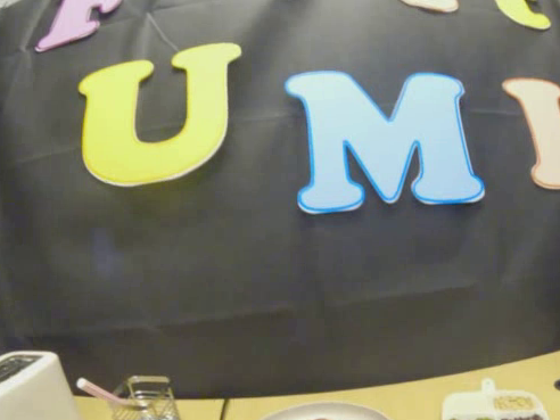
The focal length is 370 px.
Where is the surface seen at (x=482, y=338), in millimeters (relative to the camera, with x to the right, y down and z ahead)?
(411, 280, 612)

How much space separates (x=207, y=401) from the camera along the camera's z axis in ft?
1.93

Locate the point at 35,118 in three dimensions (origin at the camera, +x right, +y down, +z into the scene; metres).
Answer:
(-0.553, -0.270, 0.679)

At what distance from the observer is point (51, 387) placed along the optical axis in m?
0.41

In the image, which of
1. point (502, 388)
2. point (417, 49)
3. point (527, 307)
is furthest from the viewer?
point (417, 49)

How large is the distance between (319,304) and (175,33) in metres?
0.73

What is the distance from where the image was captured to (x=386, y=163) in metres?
0.67

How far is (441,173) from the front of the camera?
66.7 cm

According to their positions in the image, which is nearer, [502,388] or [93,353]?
[502,388]

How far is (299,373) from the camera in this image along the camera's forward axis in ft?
2.04

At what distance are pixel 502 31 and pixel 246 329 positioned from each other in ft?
3.40

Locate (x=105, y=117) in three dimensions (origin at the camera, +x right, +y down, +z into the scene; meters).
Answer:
(-0.357, -0.232, 0.675)

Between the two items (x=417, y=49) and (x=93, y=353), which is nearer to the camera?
(x=93, y=353)

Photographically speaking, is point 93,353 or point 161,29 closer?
point 93,353

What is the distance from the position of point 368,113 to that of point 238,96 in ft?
0.82

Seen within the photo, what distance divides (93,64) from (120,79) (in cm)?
11.0

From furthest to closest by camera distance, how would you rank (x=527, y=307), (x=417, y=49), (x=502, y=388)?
1. (x=417, y=49)
2. (x=527, y=307)
3. (x=502, y=388)

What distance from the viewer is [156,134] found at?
2.220ft

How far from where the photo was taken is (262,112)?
678 millimetres

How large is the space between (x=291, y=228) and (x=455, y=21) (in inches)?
28.44

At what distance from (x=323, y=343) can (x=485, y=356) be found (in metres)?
0.35

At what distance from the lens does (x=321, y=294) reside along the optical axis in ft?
2.09

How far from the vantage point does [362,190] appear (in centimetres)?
66.1
